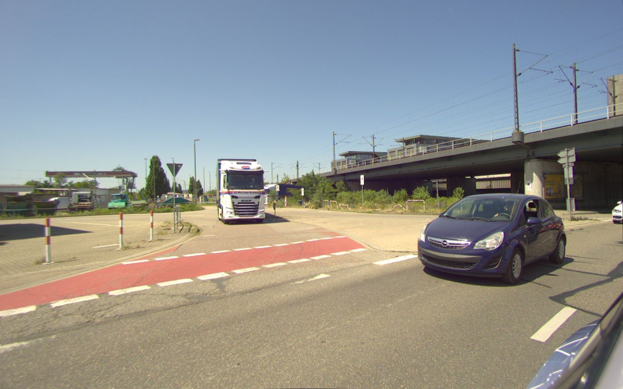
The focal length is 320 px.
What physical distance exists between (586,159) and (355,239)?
3708 cm

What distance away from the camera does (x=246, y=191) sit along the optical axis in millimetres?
19142

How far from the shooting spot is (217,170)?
21710 mm

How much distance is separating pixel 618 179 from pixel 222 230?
45.9m

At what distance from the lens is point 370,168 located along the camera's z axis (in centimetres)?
6099

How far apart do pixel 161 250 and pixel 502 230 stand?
8107mm

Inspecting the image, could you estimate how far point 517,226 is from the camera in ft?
18.0

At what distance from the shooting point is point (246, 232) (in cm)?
1393

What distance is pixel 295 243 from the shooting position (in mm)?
9972

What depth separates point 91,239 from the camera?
38.4 feet

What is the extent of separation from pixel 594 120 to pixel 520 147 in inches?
312

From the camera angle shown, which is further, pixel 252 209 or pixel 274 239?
pixel 252 209

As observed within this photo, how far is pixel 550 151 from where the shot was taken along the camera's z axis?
29.8 meters

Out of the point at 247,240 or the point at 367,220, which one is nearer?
the point at 247,240

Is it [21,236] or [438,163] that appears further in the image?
[438,163]

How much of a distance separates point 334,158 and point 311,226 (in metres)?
54.3

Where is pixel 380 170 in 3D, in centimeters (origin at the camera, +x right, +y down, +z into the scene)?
(1305, -350, 5748)

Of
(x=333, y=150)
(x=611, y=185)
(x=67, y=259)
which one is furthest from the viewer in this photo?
(x=333, y=150)

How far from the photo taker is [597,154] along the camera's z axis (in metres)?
32.1

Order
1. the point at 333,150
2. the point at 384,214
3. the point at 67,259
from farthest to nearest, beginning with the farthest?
1. the point at 333,150
2. the point at 384,214
3. the point at 67,259

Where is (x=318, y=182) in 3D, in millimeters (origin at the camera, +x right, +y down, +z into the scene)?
(1938, -1286, 55684)

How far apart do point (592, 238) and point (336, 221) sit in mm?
11802

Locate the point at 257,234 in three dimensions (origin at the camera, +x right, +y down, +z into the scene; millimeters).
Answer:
(-1963, 1666, 12795)
